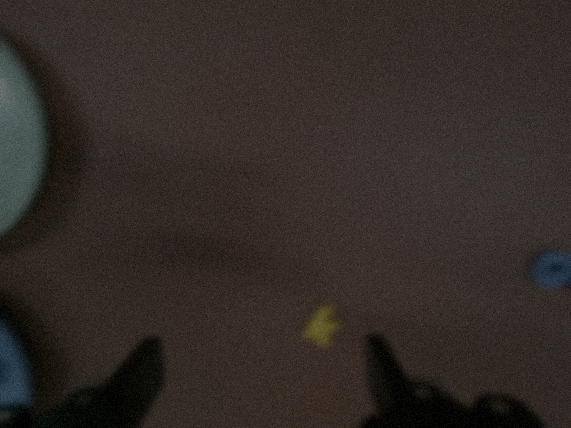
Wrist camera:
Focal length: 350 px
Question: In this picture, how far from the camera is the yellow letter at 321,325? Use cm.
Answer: 30.0 cm

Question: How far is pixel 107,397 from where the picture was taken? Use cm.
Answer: 10.8 cm

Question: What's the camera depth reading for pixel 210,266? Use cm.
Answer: 30.2 cm

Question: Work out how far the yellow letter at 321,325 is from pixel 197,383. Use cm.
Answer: 13.0 cm

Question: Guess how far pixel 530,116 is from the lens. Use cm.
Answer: 27.4 cm

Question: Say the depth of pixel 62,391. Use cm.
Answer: 32.5 cm

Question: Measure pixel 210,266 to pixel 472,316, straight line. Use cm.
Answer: 23.5 cm

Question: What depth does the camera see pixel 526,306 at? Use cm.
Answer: 29.9 cm

